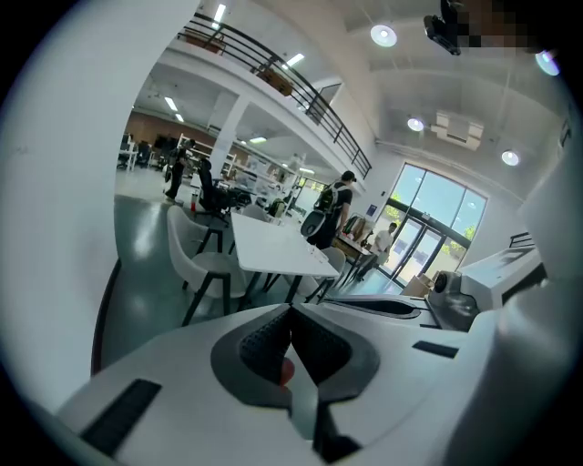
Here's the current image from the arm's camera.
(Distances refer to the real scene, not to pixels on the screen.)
<question>How far is the spot at pixel (317, 261) away from the spot at pixel (372, 166)?</question>
<answer>5.76 metres</answer>
<question>i need the depth for the spot at pixel (323, 196)</question>
<answer>2.01 metres</answer>
<question>Depth of the spot at pixel (317, 261) from the viewer?</question>
<answer>0.96 metres</answer>
<question>Is the spot at pixel (372, 166) nearer to the camera than the spot at pixel (404, 266), or the other way round?</question>
<answer>the spot at pixel (404, 266)</answer>
<question>Is the separation between the spot at pixel (298, 168) and the camera under 6 metres?</question>
<answer>yes</answer>
<question>Work out how far the spot at pixel (412, 175) is from the camera's viewpoint.</question>
<answer>3.93 metres</answer>
<question>What's the distance from my viewpoint to the spot at pixel (390, 149)?</question>
<answer>4.18 metres</answer>
